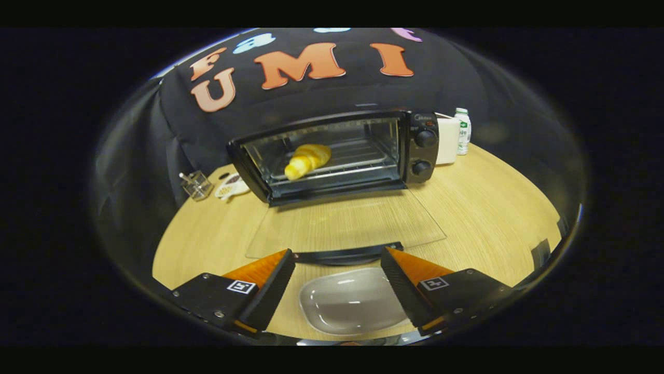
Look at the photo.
- Of the two, the black toaster oven seen at column 420, row 150 and the golden croissant seen at column 307, row 160, which is closest to the camera?
= black toaster oven
